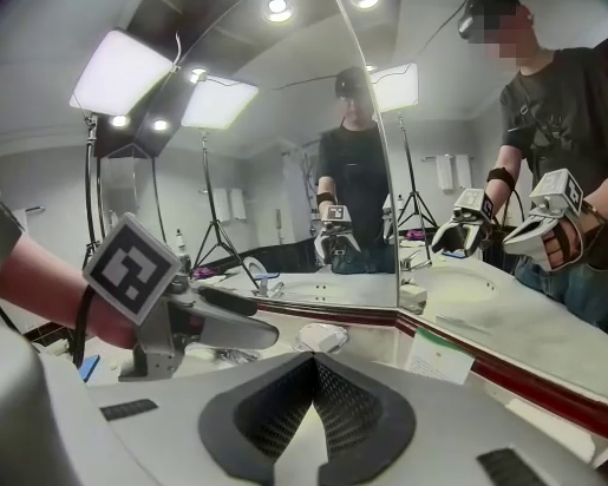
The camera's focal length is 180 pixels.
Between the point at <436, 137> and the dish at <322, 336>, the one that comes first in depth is the dish at <322, 336>.
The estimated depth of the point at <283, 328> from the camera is 0.43 metres.
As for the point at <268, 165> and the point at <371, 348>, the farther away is the point at <268, 165>.
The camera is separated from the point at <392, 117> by 1.63 metres.
